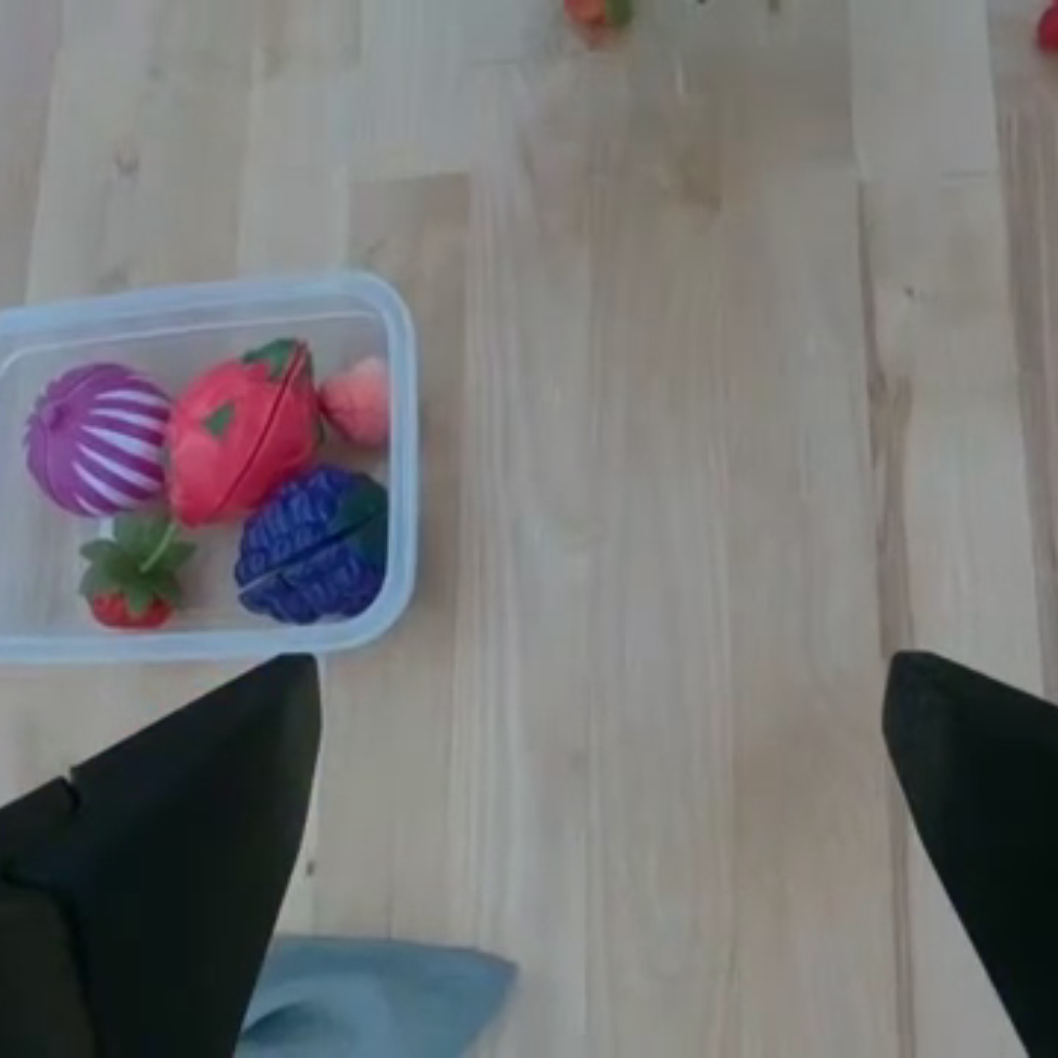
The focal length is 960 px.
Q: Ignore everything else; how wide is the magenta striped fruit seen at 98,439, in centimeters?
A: Close to 4.6 centimeters.
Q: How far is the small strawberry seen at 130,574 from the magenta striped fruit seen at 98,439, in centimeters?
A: Close to 4.8 centimeters.
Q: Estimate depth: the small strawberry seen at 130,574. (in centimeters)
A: 32.4 centimeters from the camera.
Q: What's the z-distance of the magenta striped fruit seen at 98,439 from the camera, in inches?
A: The magenta striped fruit seen at 98,439 sits about 12.8 inches away.
